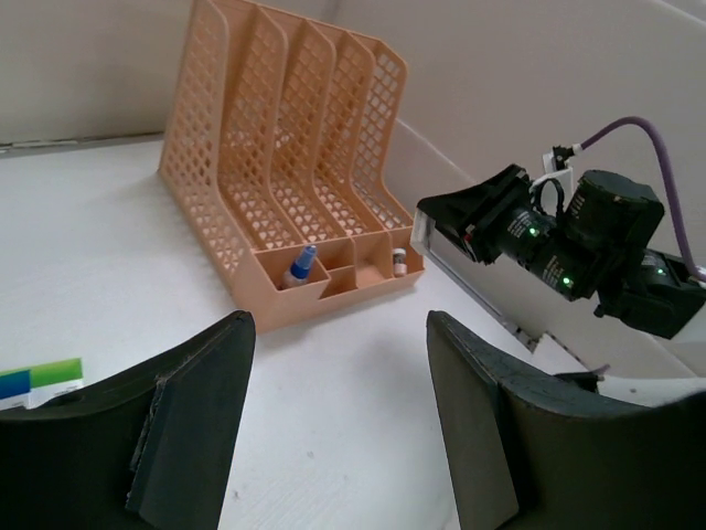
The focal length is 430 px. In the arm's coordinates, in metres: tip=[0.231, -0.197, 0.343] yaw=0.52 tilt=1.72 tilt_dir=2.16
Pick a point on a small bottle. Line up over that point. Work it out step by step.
Small bottle: at (295, 276)
Where the gripper would land: below the image
Error right in the image ≈ 0.038 m
Error up in the image ≈ 0.278 m
Image right, in the arm's axes = (cos(yaw), sin(yaw)) = (cos(0.52), sin(0.52)) = (0.868, 0.497)
Image up, in the arm's axes = (-sin(yaw), cos(yaw)) = (-0.497, 0.868)
Move = error right × image right + error up × image up = 0.038 × (0.868, 0.497) + 0.278 × (-0.497, 0.868) = (-0.105, 0.260) m
Goal = tip + move = (0.231, -0.197) + (-0.105, 0.260) = (0.126, 0.063) m
Distance to move = √((-0.105)² + 0.260²) = 0.280 m
Lined up to begin with (within 0.02 m)? 0.280 ≥ 0.02, so no
